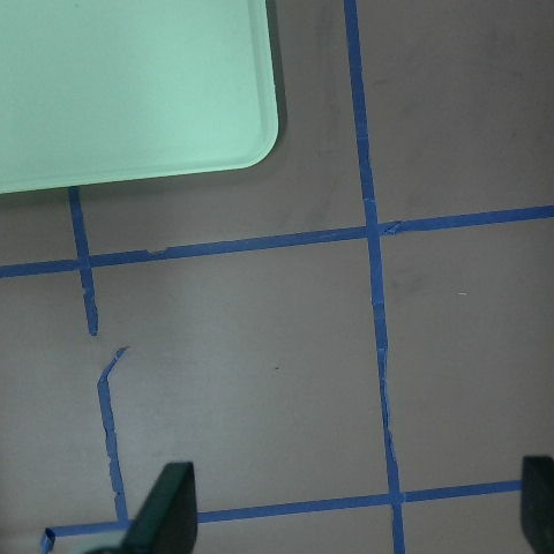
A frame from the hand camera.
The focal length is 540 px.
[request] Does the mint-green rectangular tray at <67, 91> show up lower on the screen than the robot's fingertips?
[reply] No.
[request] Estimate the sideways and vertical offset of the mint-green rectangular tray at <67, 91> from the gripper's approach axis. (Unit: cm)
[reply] Move 21.4 cm left and 17.9 cm up.
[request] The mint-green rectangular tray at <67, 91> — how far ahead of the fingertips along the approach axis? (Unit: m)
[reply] About 0.287 m along the axis.
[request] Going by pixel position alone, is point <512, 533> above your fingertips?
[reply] No.
